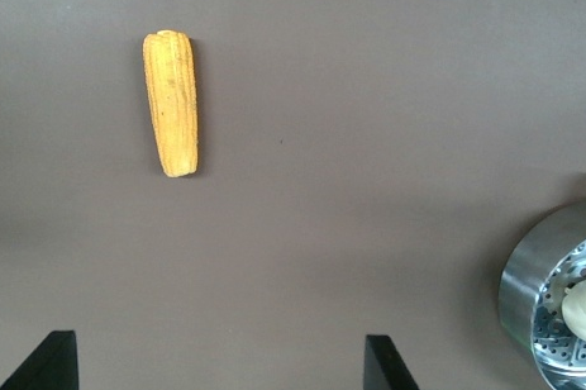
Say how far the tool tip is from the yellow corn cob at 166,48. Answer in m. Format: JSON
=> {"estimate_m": 0.395}
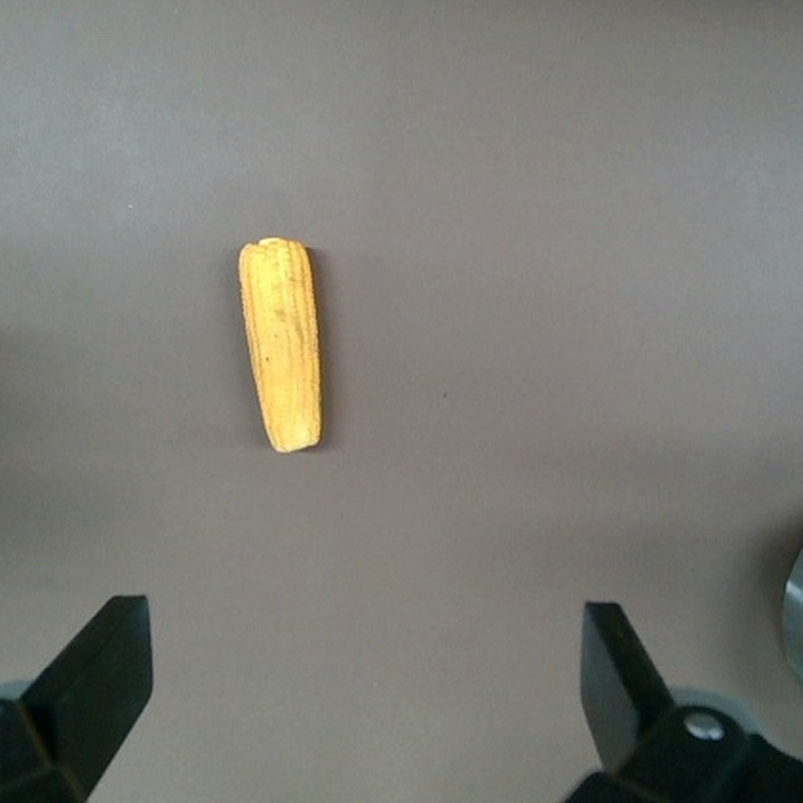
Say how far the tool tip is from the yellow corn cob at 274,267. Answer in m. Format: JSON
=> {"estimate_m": 0.387}
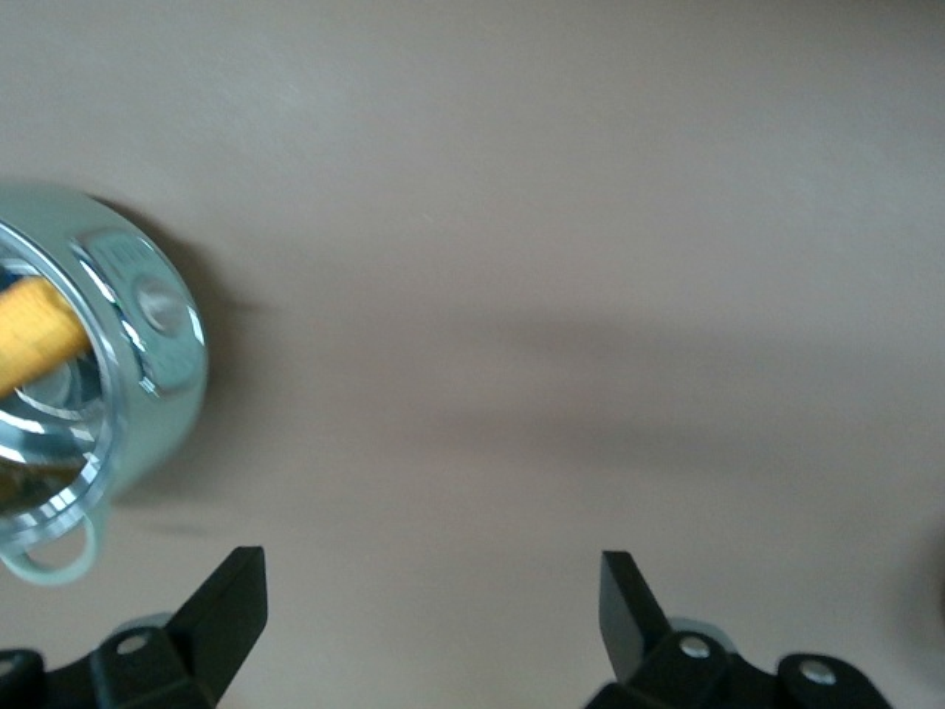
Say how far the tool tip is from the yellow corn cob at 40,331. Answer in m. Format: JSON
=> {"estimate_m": 0.391}
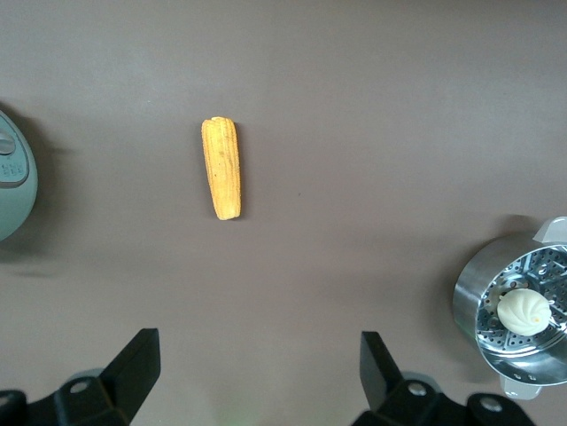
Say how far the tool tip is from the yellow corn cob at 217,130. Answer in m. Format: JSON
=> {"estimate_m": 0.396}
